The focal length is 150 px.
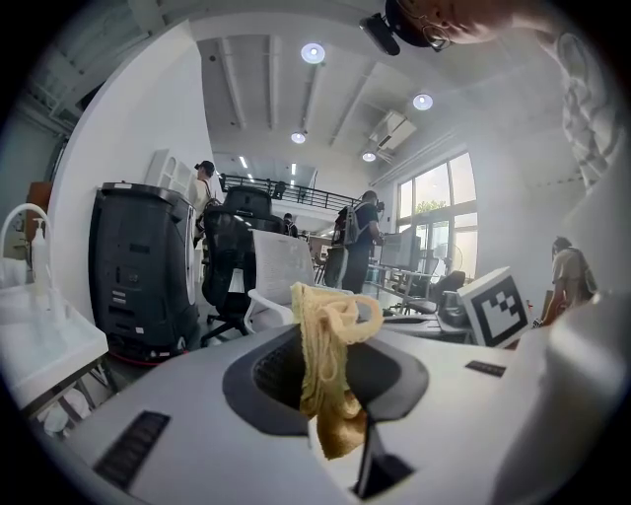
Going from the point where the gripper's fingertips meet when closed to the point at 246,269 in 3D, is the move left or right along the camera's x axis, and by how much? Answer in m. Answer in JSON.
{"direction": "left", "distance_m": 0.457}

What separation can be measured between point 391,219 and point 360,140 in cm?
350.3

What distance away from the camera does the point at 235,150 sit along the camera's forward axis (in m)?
5.04

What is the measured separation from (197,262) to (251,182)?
4595 mm

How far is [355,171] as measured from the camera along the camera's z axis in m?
6.01

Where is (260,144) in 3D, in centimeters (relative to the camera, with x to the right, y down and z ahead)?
(-238.4, -442.6, 518.1)

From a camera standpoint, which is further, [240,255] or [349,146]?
[349,146]

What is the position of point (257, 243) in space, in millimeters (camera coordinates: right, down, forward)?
(-318, -43, 750)

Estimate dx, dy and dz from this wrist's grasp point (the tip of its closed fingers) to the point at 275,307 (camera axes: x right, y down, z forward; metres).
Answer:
(-0.162, 0.148, 0.397)

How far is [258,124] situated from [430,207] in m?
7.24

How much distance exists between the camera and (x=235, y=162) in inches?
217.75

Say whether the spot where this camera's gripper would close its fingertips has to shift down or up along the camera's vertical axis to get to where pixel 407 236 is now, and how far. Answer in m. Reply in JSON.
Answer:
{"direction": "up", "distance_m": 0.211}

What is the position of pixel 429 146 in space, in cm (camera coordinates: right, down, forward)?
(338.3, -321.0, 337.2)

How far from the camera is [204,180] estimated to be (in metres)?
1.38

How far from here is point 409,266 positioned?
130.6cm

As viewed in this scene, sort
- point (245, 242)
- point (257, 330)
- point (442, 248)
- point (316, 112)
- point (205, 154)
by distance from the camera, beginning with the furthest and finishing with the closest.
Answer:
point (316, 112) > point (442, 248) > point (205, 154) > point (245, 242) > point (257, 330)

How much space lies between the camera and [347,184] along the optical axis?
613.5cm

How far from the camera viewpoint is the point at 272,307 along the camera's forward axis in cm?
50.2

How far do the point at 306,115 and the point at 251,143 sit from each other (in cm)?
245.6

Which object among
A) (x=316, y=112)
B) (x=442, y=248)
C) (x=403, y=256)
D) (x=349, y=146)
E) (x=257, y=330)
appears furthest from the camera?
(x=349, y=146)

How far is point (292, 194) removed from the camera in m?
5.95

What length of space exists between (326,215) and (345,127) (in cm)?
352.9

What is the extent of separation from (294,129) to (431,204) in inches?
234.34

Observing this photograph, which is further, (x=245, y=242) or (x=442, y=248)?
(x=442, y=248)

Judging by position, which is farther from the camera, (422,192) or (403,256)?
(422,192)

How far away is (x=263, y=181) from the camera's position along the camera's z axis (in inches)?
228.02

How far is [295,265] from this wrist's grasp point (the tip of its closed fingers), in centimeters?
87.7
